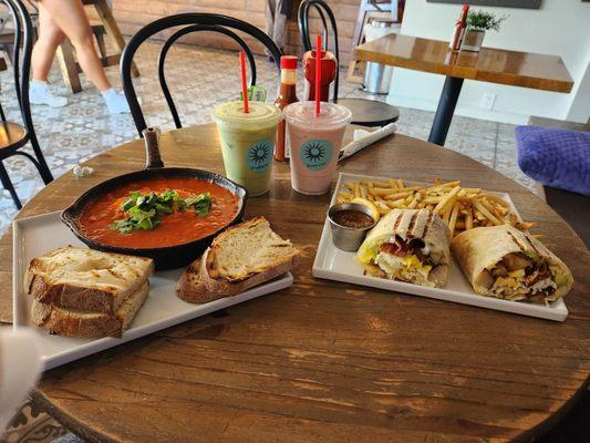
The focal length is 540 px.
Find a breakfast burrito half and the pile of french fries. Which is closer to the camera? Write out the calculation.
Breakfast burrito half: at (510, 265), depth ≈ 61.6 cm
Pile of french fries: at (436, 201), depth ≈ 72.8 cm
Depths: 61.6 < 72.8
Closer: breakfast burrito half
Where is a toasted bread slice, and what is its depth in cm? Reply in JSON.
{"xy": [86, 278], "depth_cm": 55.2}
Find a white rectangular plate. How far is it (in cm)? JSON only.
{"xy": [145, 319], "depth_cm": 54.6}
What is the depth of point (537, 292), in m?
0.60
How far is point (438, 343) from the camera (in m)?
0.55
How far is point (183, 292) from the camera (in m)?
0.57
